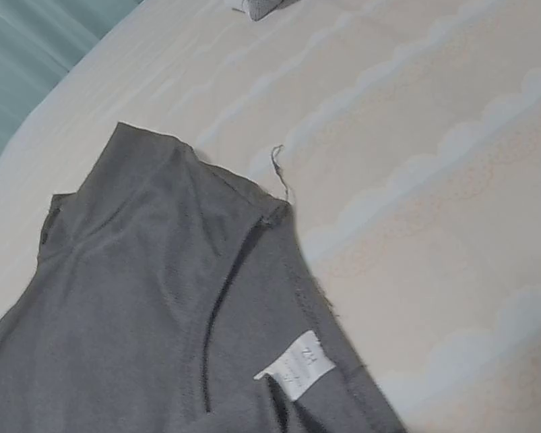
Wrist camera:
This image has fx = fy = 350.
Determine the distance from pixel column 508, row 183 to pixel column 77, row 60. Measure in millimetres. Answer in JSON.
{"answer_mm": 1628}
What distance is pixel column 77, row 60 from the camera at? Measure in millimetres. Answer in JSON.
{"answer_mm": 1314}
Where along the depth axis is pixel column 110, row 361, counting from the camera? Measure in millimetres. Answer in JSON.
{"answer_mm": 181}
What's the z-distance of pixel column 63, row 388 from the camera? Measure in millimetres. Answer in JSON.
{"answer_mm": 187}
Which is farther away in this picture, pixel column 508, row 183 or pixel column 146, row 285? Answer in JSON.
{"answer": "pixel column 146, row 285"}
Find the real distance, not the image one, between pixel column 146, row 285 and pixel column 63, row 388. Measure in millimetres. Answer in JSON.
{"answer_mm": 95}
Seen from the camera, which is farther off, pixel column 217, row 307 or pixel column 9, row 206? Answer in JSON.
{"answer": "pixel column 9, row 206"}
